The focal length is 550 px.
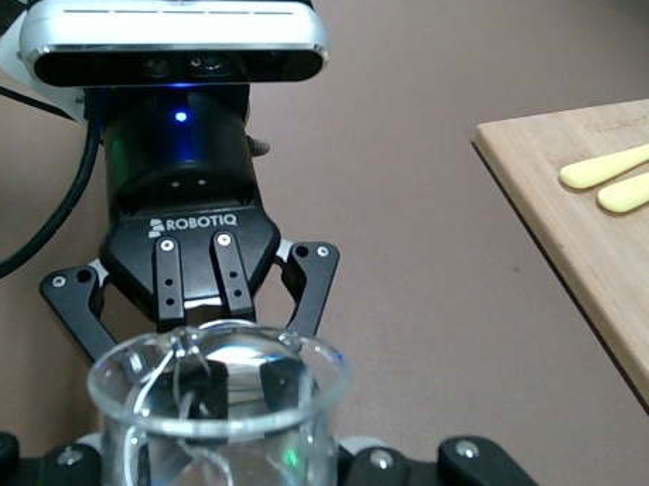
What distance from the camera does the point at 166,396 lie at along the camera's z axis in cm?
13.1

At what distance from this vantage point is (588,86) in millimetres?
515

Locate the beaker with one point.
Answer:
[221,444]

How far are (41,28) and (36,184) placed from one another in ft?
0.889

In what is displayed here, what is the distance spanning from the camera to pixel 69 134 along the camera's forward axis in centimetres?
43.7

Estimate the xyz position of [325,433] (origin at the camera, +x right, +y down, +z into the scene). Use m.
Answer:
(0.000, 0.043, 0.125)

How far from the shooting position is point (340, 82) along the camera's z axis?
49.9 centimetres

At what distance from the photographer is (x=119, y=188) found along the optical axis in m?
0.208

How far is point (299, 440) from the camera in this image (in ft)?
0.394

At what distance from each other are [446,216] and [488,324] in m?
0.089

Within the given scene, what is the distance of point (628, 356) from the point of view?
0.331 m

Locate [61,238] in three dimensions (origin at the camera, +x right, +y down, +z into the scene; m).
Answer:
(-0.185, -0.003, 0.372)

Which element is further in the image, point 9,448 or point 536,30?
point 536,30

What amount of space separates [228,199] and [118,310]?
6.30 inches

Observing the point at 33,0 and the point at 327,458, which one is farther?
the point at 33,0

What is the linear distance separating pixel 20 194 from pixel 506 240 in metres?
0.359

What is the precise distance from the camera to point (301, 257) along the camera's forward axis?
220 millimetres

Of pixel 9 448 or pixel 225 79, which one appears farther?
pixel 225 79
